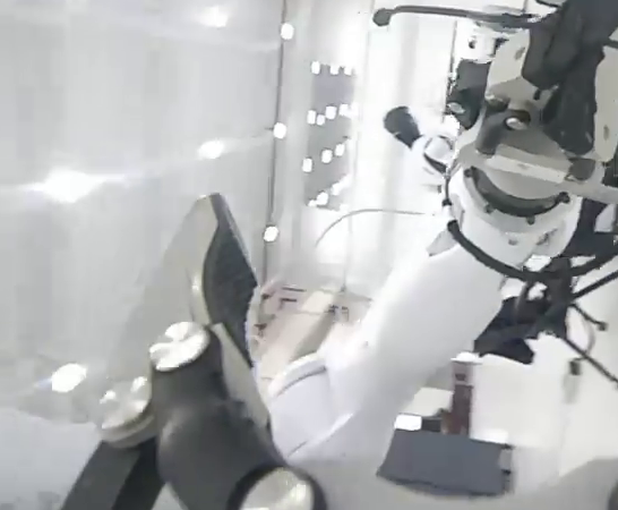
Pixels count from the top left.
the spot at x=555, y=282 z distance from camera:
248.6 cm
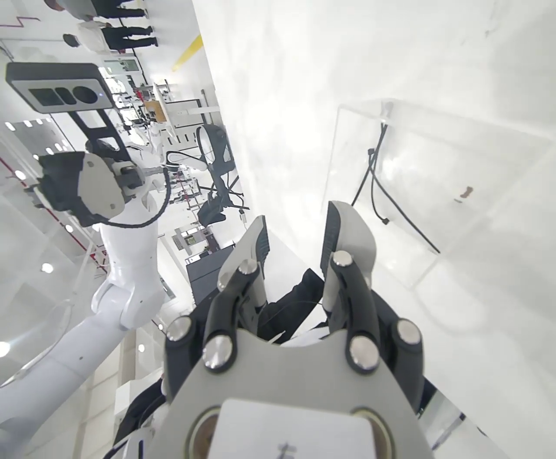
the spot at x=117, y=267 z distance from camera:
38.9 cm
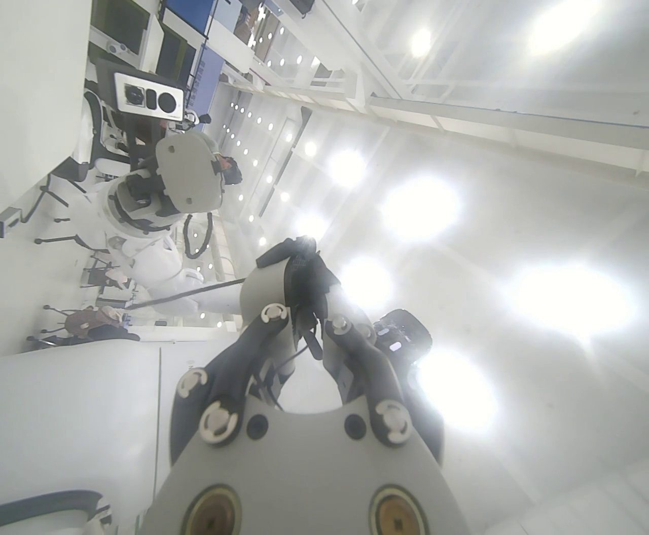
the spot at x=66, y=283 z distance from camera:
315.6 cm
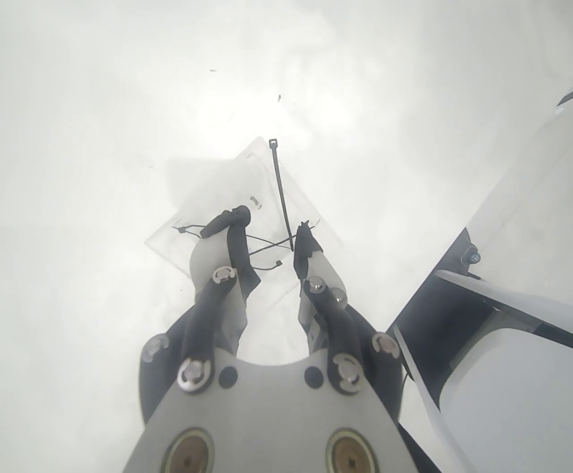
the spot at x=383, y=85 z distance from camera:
16.0 cm
